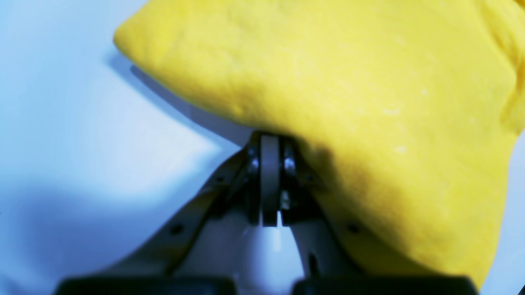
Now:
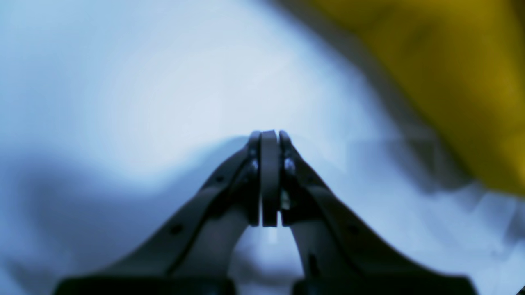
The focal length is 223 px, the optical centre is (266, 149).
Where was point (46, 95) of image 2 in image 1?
out of view
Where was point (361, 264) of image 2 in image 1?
on the gripper
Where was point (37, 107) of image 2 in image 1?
out of view
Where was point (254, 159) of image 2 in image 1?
on the gripper
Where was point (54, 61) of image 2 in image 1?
out of view
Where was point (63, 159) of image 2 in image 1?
out of view
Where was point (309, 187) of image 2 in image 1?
on the gripper
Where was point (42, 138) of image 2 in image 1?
out of view
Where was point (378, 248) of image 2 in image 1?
on the gripper
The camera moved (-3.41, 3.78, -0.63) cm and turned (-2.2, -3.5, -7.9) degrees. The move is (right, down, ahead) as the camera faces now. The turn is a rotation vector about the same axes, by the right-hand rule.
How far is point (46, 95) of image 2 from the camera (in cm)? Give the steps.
In image 1: out of view, so can't triangulate
Depth by eye ≈ 12.5 cm
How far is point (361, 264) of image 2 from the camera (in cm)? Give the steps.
In image 1: it moves with the camera, so can't triangulate
Depth by eye ≈ 5.1 cm
